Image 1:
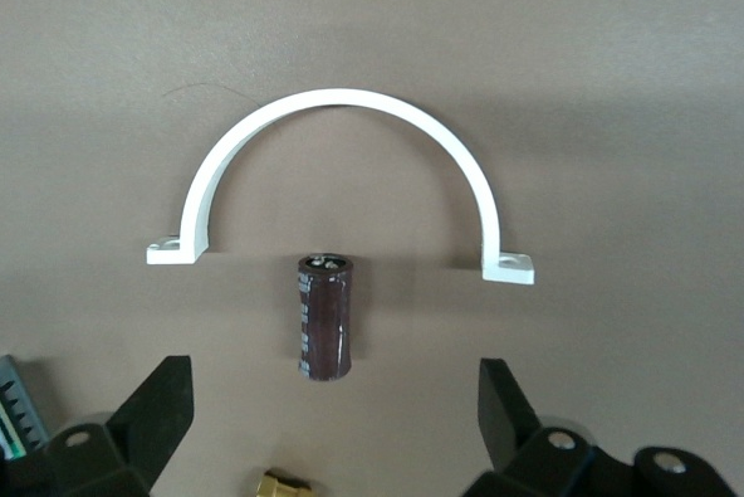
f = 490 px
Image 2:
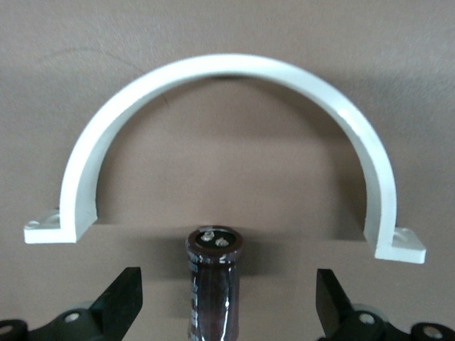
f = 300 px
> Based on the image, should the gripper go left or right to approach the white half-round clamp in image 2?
right
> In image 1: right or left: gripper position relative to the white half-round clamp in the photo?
right
